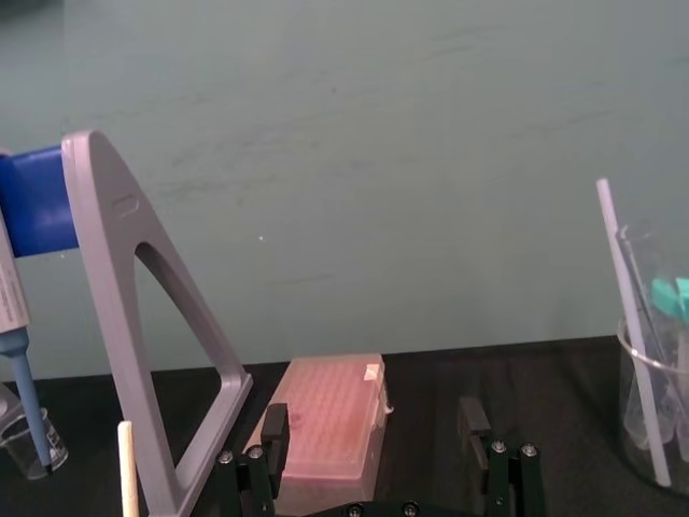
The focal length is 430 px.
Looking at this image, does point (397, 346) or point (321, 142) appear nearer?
point (321, 142)

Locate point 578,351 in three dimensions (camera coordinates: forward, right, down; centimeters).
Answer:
(39.1, 21.3, 8.0)

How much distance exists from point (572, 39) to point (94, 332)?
98.8 cm

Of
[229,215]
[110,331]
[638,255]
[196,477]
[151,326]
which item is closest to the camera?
[638,255]

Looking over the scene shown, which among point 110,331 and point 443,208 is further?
point 443,208

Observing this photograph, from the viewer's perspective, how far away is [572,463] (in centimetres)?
29.2

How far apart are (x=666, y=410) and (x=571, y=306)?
1.581ft

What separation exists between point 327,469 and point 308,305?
50.9cm

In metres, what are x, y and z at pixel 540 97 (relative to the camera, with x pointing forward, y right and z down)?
(0.581, 0.265, -0.232)

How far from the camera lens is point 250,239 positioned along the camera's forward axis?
73.3cm

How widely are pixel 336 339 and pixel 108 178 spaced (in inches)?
22.33

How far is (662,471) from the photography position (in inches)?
10.34

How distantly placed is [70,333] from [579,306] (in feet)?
3.254

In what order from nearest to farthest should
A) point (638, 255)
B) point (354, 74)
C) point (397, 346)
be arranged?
1. point (638, 255)
2. point (354, 74)
3. point (397, 346)

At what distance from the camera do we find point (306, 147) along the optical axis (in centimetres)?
65.3

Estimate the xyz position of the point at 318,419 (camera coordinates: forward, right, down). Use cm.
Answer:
(30.6, -2.2, 11.1)

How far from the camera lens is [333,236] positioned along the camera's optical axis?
2.322ft

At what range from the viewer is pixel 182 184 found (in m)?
0.708

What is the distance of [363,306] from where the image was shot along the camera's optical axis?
756 mm

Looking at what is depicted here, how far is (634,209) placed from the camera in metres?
0.624

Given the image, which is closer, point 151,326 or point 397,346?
point 397,346

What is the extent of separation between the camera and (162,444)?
0.972 ft
